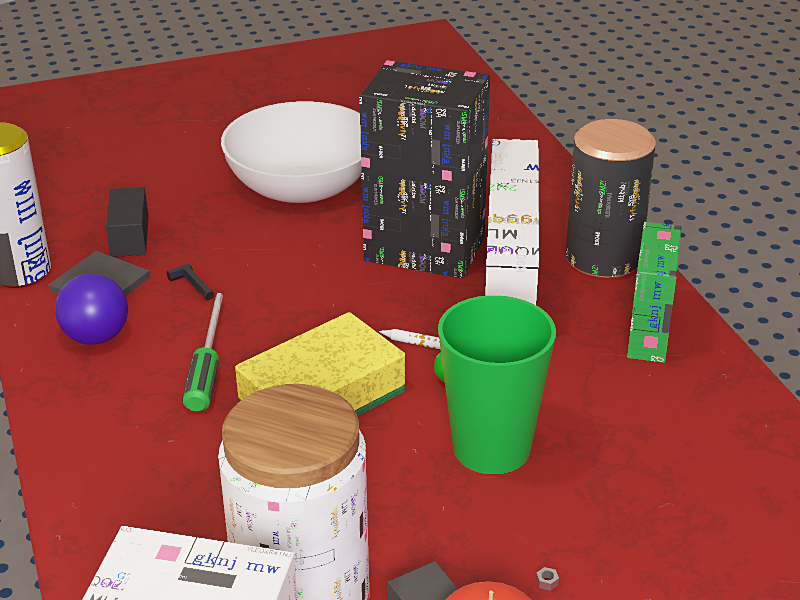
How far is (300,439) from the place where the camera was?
783 millimetres

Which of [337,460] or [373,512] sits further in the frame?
[373,512]

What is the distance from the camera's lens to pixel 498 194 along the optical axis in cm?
111.7

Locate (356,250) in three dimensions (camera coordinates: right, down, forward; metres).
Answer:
(-0.038, -0.044, 1.209)

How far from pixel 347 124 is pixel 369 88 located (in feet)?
0.695

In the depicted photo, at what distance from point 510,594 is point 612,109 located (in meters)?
2.283

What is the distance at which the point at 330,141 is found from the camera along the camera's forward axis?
133.1 centimetres

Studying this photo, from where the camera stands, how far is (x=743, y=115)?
294.4cm

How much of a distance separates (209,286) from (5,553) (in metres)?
0.913

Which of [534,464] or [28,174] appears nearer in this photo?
[534,464]

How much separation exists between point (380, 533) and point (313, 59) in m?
0.736

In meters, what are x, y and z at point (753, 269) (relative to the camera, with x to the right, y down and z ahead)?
(0.635, -0.055, 2.467)

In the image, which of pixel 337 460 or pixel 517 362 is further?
pixel 517 362

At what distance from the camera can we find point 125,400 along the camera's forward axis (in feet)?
3.422

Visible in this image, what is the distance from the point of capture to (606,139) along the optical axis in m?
1.119

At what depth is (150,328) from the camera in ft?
3.666

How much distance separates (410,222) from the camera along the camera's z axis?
3.793 feet
